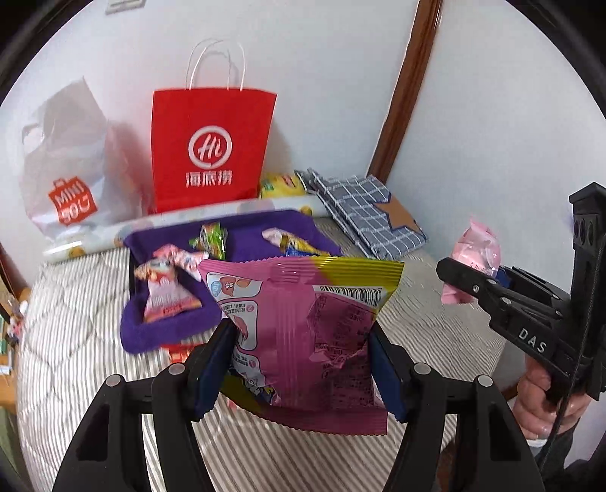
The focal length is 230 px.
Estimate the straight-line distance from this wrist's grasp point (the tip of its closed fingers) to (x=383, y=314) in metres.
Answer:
0.27

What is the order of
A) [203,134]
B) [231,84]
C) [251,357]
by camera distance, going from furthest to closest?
[231,84], [203,134], [251,357]

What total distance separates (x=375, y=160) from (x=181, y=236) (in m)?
0.67

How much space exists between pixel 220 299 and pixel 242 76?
0.52 m

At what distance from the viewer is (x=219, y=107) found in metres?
0.33

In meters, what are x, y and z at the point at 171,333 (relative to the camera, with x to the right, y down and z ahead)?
(-0.148, 0.082, 0.233)

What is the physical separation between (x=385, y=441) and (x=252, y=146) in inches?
20.53

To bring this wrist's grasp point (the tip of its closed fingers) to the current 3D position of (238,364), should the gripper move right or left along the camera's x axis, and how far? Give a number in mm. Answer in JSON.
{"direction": "left", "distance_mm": 27}

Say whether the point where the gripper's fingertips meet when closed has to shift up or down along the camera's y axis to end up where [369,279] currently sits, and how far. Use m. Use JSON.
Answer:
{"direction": "up", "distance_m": 0.027}

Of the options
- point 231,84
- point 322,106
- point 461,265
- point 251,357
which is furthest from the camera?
point 322,106

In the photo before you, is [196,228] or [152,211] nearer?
[196,228]

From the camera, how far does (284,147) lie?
56.3 centimetres

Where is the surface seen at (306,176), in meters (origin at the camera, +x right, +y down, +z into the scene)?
(0.021, -0.234, 0.599)

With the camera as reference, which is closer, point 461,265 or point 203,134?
point 461,265

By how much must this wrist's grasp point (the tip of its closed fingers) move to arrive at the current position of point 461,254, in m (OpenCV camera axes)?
(0.125, -0.042, 0.016)

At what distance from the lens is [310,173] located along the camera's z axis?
1.779 ft

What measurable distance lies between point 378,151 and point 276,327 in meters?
0.79

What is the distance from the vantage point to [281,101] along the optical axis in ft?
1.53

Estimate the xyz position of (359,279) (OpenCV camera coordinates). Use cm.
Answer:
(2.9, 0.8, 10.9)

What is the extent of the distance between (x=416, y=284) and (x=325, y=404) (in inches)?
16.19

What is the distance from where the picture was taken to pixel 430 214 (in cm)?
63.0

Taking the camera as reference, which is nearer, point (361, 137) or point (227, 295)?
point (227, 295)

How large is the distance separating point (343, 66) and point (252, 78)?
0.25 metres

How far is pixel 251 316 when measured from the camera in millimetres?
92

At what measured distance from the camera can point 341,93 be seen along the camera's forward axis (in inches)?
20.04

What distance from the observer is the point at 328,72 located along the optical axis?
0.45 m

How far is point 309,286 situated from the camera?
98 millimetres
